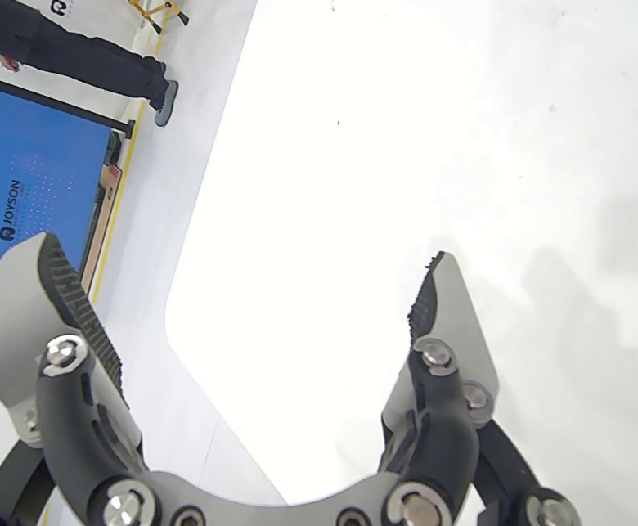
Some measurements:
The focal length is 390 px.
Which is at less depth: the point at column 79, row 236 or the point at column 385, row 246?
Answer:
the point at column 385, row 246
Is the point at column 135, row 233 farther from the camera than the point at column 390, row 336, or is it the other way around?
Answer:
the point at column 135, row 233
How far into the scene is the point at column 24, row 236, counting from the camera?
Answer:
roughly 227 cm
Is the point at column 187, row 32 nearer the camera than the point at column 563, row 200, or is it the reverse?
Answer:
the point at column 563, row 200
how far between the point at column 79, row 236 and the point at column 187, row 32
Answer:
roughly 151 cm
